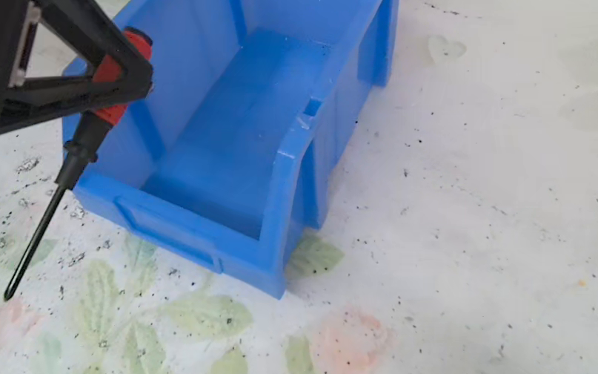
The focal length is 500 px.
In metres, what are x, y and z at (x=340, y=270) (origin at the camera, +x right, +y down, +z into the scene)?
(0.027, 0.050, 0.331)

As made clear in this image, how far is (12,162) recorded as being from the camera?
40.0 centimetres

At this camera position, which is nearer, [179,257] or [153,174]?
[179,257]

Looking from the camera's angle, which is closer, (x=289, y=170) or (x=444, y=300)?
(x=289, y=170)

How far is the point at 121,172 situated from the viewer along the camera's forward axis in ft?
1.146

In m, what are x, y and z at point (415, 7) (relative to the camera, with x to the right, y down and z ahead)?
(0.110, -0.159, 0.461)

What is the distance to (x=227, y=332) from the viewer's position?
0.316 meters

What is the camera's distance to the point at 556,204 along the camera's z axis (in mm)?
344

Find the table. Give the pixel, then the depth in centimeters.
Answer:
(594, 218), 33.7 centimeters

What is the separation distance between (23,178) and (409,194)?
0.982ft

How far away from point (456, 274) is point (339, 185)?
0.099m

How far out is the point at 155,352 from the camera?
1.027ft

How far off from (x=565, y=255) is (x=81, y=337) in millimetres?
313

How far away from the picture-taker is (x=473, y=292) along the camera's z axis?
318 millimetres

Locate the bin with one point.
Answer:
(333,109)

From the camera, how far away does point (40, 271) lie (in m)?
0.348

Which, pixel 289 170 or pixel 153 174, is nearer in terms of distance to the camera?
pixel 289 170

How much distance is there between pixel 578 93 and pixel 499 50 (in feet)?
0.231

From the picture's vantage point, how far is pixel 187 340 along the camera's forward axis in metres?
0.316
